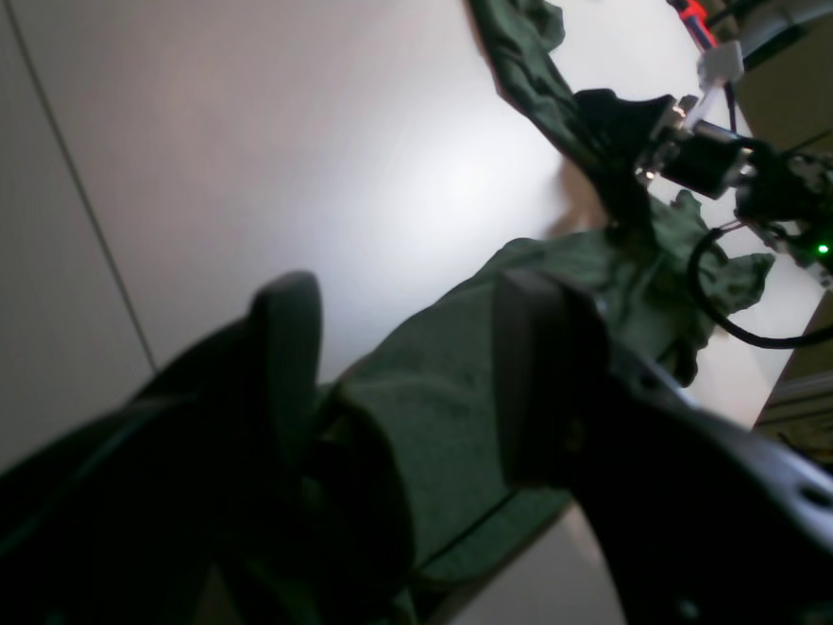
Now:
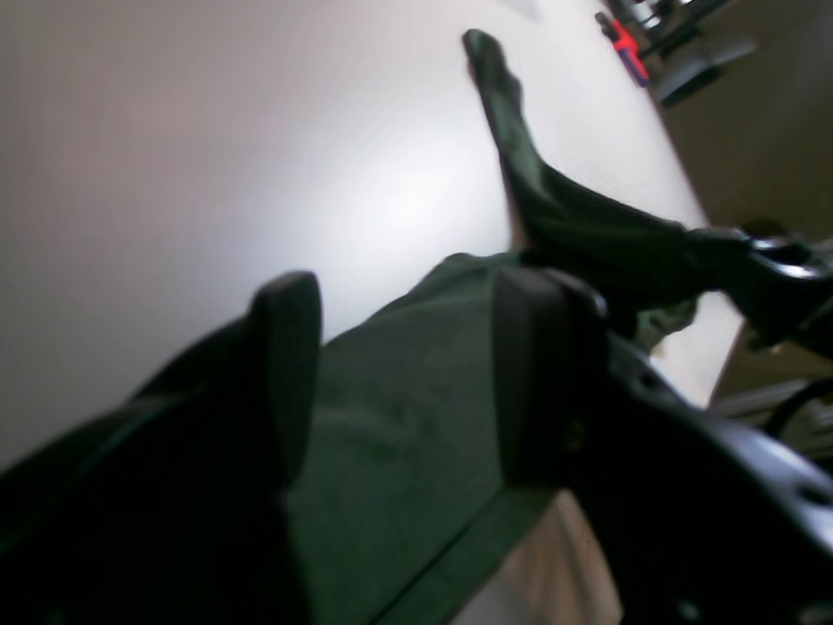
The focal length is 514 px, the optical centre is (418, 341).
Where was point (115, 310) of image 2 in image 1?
[242, 293]
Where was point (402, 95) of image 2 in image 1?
[467, 90]
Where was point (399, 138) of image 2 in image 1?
[465, 132]
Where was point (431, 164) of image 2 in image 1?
[494, 155]
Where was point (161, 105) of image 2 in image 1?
[266, 119]
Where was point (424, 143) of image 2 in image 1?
[488, 135]
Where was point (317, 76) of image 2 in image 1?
[392, 80]
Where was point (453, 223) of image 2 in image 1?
[515, 210]
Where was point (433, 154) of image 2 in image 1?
[496, 145]
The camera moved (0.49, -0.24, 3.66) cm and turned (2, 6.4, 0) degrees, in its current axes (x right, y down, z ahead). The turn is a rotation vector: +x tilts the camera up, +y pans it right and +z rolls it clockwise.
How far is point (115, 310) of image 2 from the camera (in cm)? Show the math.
Same point in image 1: (242, 293)
Lens distortion: small
Corrected for the turn = (242, 293) rotated by (-2, -6.4, 0) degrees = (176, 309)
Parallax in x = 176 - 115 = 61 px
Pixels from centre = 176 - 418 = -242 px
Depth = (focal length * move right - pixels from centre * move ahead) / parallax = (514 * 0.49 - (-242) * 3.66) / 61 = (251.86 - (-885.72)) / 61 = 1137.58 / 61 = 18.6 cm
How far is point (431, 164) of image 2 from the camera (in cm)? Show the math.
Same point in image 1: (494, 155)
Lens distortion: small
Corrected for the turn = (494, 155) rotated by (-2, -6.4, 0) degrees = (435, 177)
Parallax in y = 177 - 164 = 13 px
Pixels from centre = 177 - 341 = -164 px
Depth = (focal length * move down - pixels from centre * move ahead) / parallax = (514 * (-0.24) - (-164) * 3.66) / 13 = (-123.36 - (-600.24)) / 13 = 476.88 / 13 = 36.7 cm
